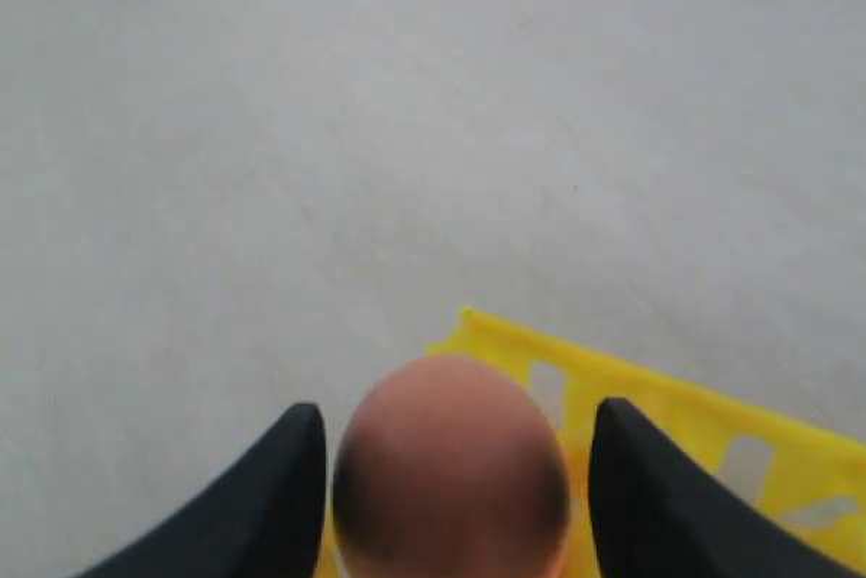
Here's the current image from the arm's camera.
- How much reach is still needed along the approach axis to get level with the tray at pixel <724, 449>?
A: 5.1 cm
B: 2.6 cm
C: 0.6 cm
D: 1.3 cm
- A
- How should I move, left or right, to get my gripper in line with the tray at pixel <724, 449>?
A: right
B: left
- A
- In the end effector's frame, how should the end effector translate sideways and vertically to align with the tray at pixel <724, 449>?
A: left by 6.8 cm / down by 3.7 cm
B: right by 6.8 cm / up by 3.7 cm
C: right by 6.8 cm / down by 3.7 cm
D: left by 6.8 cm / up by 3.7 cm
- C
